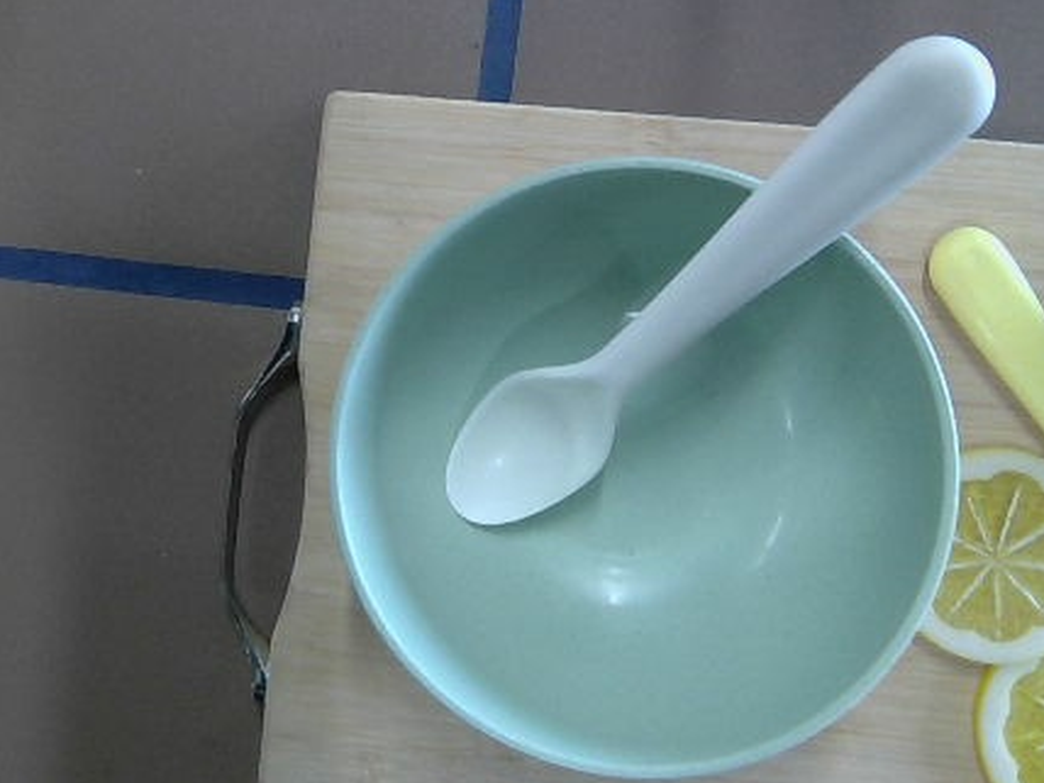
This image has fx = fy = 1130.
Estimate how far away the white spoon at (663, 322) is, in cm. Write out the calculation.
Physical size ≈ 15.8 cm
Edge pixels: (459, 508), (969, 46)
Size in the image = √((969 - 459)² + (508 - 46)²) = 688 px
Distance = focal length · physical size / size in the image = 1130 · 15.8 / 688 = 26.0 cm
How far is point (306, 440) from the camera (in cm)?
33.8
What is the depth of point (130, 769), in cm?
34.3
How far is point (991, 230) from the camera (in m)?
0.313
